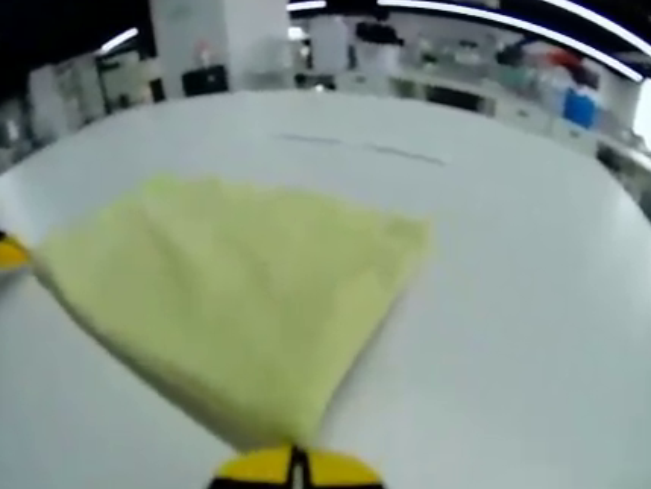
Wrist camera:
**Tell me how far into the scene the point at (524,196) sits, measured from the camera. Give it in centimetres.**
It's about 35.8 cm away.

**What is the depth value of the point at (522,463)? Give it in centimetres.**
About 10.6 cm.

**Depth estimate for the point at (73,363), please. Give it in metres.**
It's about 0.148 m away.

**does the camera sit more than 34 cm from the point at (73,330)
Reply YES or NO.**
NO.

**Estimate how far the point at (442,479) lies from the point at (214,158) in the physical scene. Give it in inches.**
Around 18.5 in.

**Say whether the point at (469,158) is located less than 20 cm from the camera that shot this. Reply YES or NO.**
NO.

